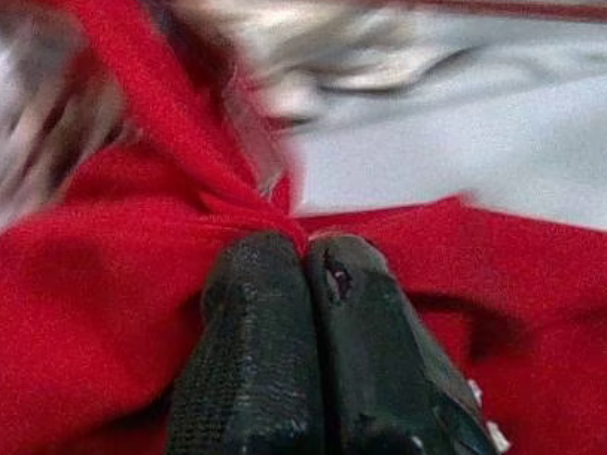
Please report how much more distance separates the camera from the spot at pixel (220, 269) than from the spot at pixel (441, 405).
=> 2.1cm behind.
What's farther from the viewpoint: the spot at pixel (222, 365) or the spot at pixel (51, 402)?
=> The spot at pixel (51, 402) is the farther one.
I need to know if the spot at pixel (139, 260) is closer than 24cm to the camera. Return a boolean.
=> true
Give me the range from the camera to the spot at pixel (287, 58).
=> It's about 33.4cm away.
What depth would a depth sensor at the camera report for the spot at pixel (287, 427)?
=> The depth is 5.8cm.
